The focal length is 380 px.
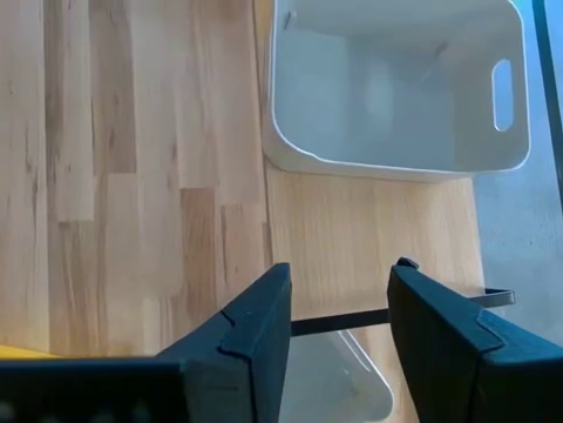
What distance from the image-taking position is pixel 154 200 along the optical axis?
0.433 meters

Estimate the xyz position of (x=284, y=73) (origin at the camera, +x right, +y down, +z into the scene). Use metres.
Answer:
(0.003, -0.116, 0.320)

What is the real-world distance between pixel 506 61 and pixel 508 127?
0.061 metres

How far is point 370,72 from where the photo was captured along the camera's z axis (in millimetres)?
339

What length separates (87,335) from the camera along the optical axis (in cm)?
40.4

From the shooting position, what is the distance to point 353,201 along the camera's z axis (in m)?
0.322

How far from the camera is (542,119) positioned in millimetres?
1627

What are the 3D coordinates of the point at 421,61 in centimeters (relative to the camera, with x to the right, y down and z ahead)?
(13.3, -14.1, 35.0)

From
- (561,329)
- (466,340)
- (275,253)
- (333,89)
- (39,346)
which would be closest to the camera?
(466,340)

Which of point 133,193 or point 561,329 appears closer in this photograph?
point 133,193

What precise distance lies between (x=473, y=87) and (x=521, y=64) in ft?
0.141

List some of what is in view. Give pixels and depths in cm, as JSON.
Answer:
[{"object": "grey basket", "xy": [399, 87], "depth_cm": 34.3}]

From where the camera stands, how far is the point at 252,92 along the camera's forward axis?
47.1 cm

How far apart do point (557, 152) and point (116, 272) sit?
189.7 centimetres

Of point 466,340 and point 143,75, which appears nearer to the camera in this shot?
point 466,340

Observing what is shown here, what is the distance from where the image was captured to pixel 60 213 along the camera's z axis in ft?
1.348

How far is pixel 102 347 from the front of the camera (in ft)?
1.330
